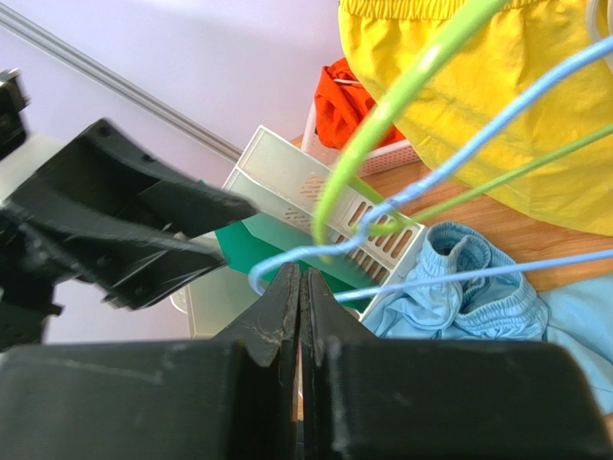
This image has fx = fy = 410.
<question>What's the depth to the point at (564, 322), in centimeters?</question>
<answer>49.1 cm.</answer>
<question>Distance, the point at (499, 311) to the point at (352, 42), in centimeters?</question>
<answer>37.2 cm.</answer>
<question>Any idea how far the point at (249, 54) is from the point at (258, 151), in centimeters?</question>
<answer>34.2 cm.</answer>
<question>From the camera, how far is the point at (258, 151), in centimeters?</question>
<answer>70.0 cm.</answer>
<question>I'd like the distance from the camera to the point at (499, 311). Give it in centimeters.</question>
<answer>51.2 cm.</answer>
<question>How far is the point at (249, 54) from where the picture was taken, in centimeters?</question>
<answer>91.8 cm.</answer>
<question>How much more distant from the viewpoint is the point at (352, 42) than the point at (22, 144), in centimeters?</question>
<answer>7.9 cm.</answer>
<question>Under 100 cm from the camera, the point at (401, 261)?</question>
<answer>Yes.</answer>
